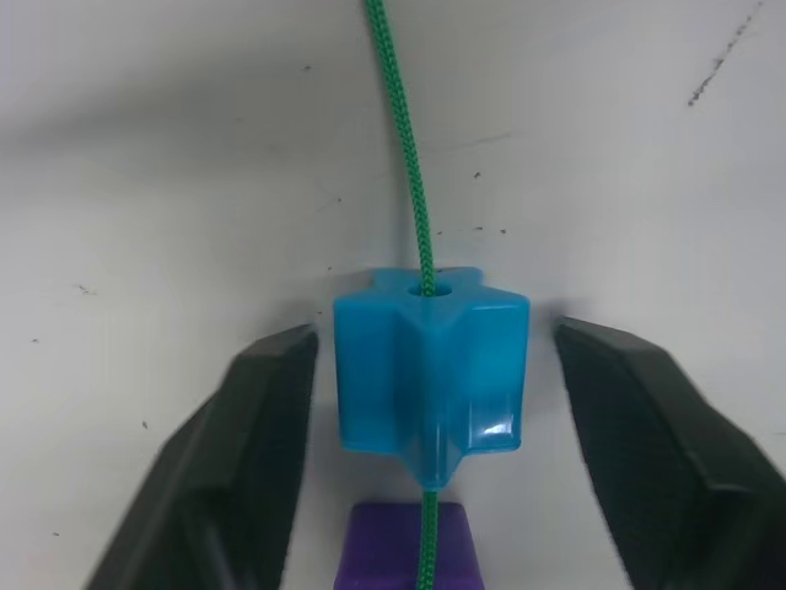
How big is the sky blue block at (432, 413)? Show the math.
Real size ≈ 3.2 cm
Endpoints: (431, 298), (434, 489)
Apparent size = √((434 - 431)² + (489 - 298)²) = 191 px
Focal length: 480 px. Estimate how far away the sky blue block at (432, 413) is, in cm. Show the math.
Distance = focal length · real size / apparent size = 480 · 3.2 / 191 = 8.0 cm
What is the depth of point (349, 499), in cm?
11.0
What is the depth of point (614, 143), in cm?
9.0
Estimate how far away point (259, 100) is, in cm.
8.9
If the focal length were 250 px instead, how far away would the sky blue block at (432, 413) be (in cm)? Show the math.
Distance = focal length · real size / apparent size = 250 · 3.2 / 191 = 4.2 cm
